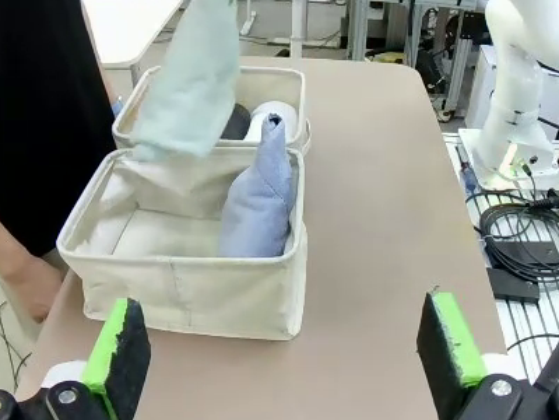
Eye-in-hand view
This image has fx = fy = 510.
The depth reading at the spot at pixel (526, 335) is 0.779 m.
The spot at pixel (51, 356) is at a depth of 0.569 m.
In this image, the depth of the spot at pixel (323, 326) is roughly 0.624 m.
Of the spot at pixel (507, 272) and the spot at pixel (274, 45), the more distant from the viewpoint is the spot at pixel (274, 45).
